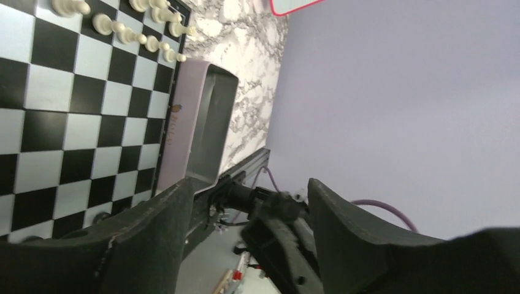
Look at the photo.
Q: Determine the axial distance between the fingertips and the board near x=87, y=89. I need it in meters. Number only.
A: 0.105
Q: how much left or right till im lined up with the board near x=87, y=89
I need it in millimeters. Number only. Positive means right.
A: -142
